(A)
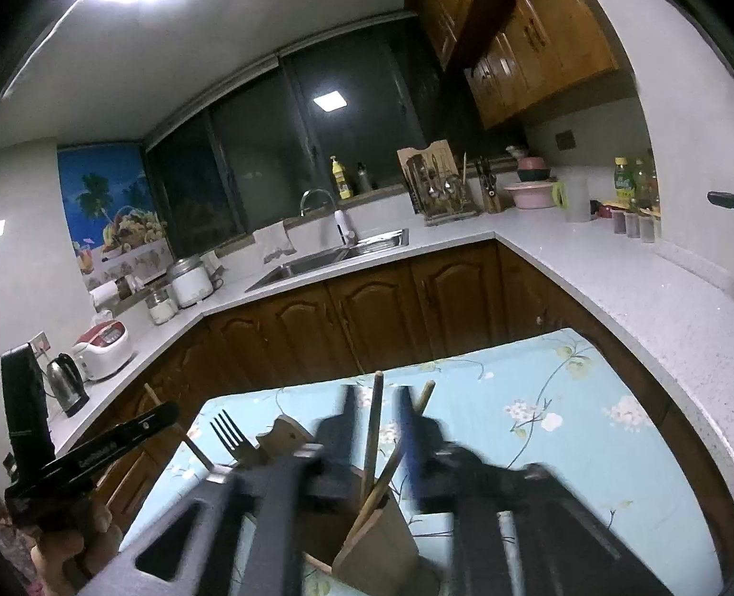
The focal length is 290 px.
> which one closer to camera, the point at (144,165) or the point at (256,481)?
The point at (256,481)
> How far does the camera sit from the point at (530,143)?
55.9 inches
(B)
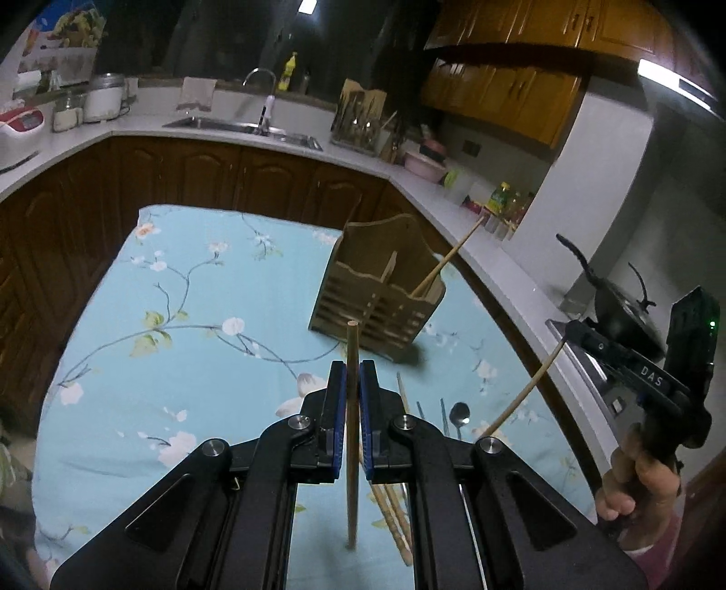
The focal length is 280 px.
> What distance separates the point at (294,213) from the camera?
52.8 inches
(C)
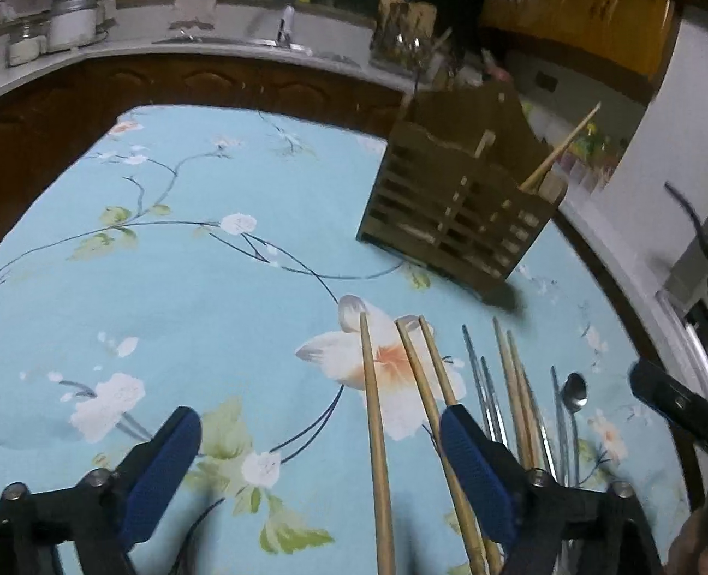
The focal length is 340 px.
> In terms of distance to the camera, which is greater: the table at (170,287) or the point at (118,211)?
The point at (118,211)
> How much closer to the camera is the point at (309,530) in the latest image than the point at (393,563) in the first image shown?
1.1 inches
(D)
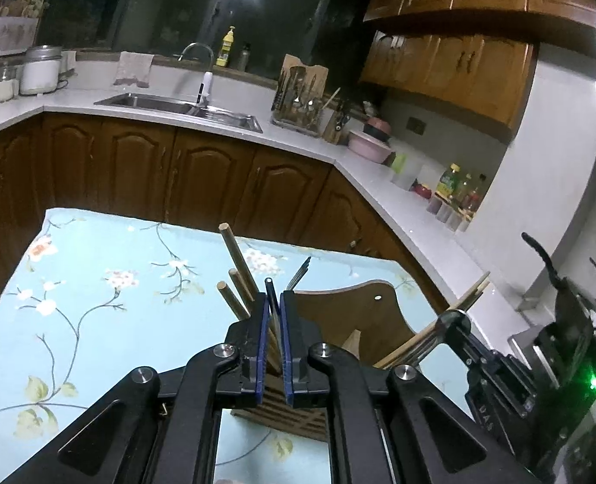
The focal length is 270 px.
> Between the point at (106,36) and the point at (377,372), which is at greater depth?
The point at (106,36)
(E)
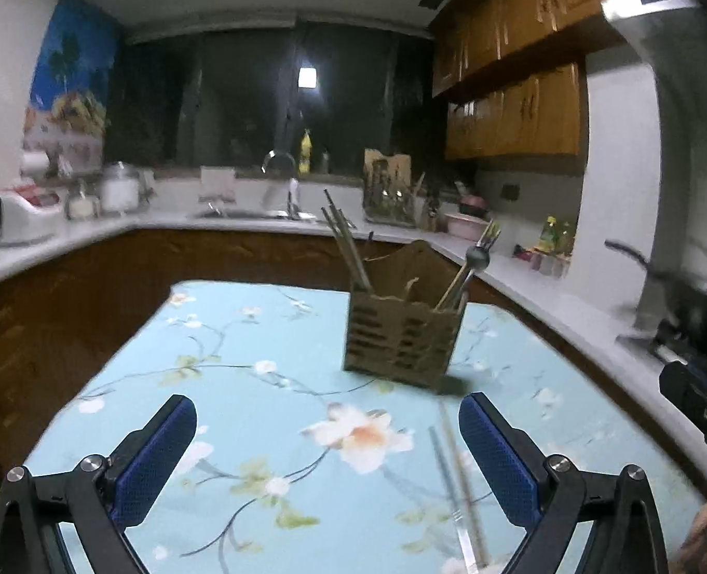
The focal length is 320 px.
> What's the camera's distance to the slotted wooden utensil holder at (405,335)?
15.8 inches
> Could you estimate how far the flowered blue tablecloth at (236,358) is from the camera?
16.5 inches
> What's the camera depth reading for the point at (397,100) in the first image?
59.8 inches
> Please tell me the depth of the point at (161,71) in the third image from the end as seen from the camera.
35.5 inches
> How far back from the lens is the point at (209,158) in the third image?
13.5 inches
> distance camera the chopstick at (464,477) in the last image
10.4 inches
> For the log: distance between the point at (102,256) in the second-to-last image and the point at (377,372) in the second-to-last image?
16.1 inches
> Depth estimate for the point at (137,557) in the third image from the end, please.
3.5 inches
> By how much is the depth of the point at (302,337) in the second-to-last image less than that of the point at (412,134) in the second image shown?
62.2 inches
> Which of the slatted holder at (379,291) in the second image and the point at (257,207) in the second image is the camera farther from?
The point at (257,207) in the second image
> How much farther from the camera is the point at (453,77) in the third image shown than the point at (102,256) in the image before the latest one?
41.4 inches
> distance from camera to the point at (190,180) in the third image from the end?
11.8 inches
